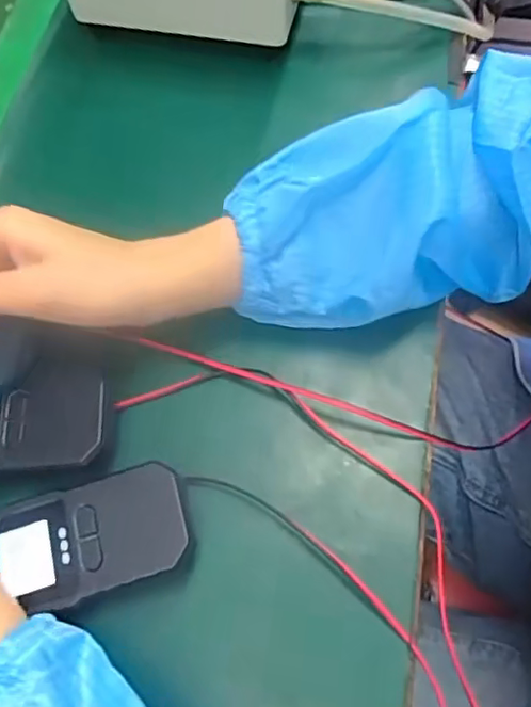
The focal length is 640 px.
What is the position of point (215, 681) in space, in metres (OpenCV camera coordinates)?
(-0.024, 0.157, 0.306)

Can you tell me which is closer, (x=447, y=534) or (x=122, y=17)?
(x=122, y=17)

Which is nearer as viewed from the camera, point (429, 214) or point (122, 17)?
point (429, 214)

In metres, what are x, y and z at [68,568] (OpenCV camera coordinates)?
(-0.092, 0.101, 0.302)

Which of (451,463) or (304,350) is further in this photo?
(451,463)

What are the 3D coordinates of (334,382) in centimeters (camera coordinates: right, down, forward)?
(3.9, 1.6, 36.5)

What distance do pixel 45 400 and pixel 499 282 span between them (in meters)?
0.274

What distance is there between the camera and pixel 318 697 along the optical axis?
1.002 feet

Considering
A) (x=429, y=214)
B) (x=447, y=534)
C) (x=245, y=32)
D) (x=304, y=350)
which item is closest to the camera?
(x=429, y=214)

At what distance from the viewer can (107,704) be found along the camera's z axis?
10.71 inches

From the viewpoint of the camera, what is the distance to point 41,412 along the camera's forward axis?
1.099 ft

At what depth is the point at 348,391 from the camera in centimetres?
36.0

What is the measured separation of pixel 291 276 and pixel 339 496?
120 millimetres

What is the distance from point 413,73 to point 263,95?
4.36 inches

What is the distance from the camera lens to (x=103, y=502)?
12.28 inches

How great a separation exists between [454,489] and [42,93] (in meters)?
0.414

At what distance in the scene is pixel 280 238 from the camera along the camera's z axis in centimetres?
32.5

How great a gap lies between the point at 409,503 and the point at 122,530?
14.4cm

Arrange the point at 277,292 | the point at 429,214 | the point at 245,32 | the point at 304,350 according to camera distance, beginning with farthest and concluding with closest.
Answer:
1. the point at 245,32
2. the point at 304,350
3. the point at 277,292
4. the point at 429,214

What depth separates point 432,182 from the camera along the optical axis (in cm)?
30.6

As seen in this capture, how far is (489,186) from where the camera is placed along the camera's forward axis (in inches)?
13.36

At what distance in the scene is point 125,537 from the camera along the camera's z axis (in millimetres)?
303

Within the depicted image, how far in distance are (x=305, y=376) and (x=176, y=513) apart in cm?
11.1
